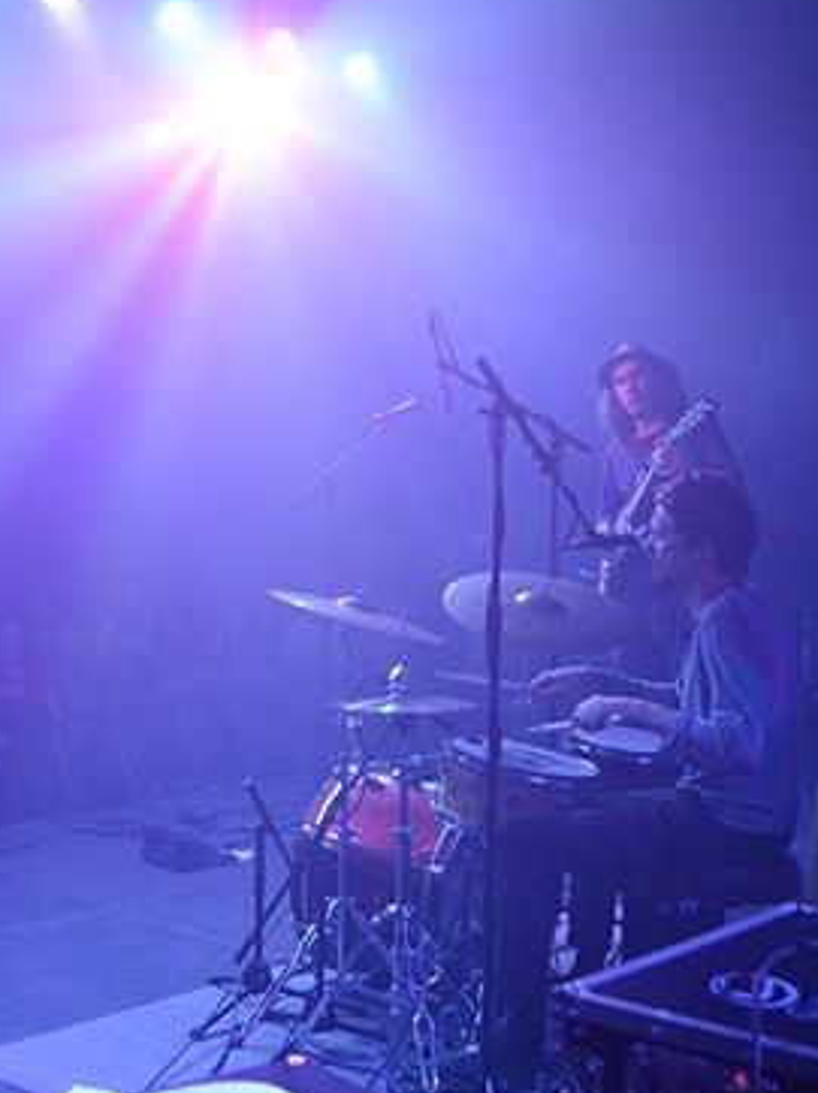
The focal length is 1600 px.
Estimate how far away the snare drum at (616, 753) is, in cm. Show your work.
Edges: (574, 748), (673, 748)
Actual size across the line of sight ≈ 28.5 cm
Apparent size = 673 - 574 = 99 px
Depth = focal length * actual size / apparent size = 1600 * 28.5 / 99 = 460.6 cm
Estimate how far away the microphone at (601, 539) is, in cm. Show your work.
Edges: (565, 540), (639, 542)
Actual size across the line of sight ≈ 23.9 cm
Apparent size = sqrt((639 - 565)^2 + (542 - 540)^2) = 74 px
Depth = focal length * actual size / apparent size = 1600 * 23.9 / 74 = 516.8 cm
